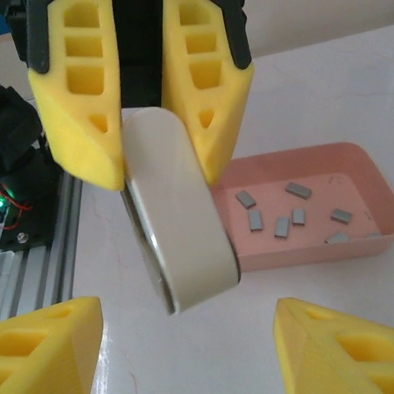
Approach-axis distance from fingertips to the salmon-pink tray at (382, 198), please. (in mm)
~222 mm
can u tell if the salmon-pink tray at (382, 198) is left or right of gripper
Right
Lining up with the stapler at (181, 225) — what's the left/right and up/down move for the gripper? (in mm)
2 mm left, 23 mm up
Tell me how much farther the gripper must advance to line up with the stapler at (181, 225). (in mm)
~11 mm
